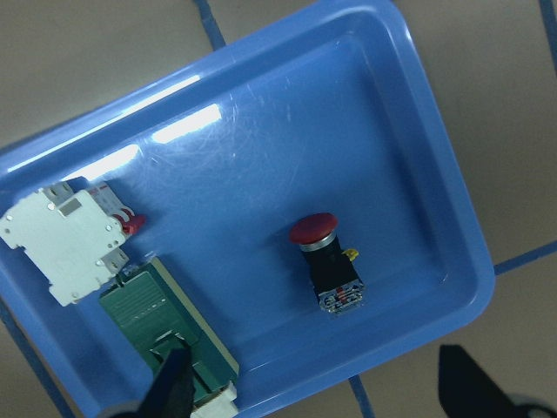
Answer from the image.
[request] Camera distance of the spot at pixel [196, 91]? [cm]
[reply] Its depth is about 27.4 centimetres.
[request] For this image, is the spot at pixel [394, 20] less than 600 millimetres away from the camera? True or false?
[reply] True
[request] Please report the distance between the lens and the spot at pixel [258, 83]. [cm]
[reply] It's about 29.4 centimetres away.
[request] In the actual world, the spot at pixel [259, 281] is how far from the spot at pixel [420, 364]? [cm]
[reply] Roughly 16.6 centimetres in a straight line.
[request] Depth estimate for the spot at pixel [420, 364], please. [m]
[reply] Depth: 0.361 metres.
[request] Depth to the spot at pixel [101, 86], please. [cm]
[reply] Roughly 28.5 centimetres from the viewpoint.
